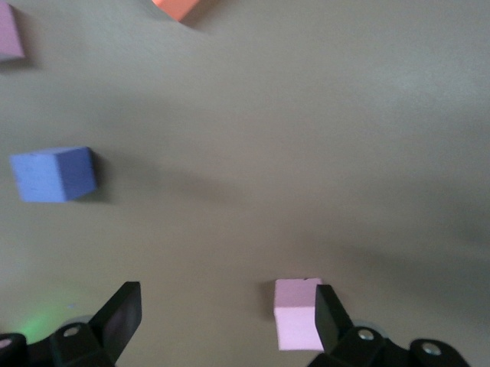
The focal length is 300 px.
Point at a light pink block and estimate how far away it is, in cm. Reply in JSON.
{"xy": [295, 293], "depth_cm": 37.3}
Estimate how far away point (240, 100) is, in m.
0.35
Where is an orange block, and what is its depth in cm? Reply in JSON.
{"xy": [178, 13], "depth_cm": 31.7}
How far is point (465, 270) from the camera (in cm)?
36.8
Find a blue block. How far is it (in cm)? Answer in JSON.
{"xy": [55, 175], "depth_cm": 34.3}
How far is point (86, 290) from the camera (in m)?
0.46
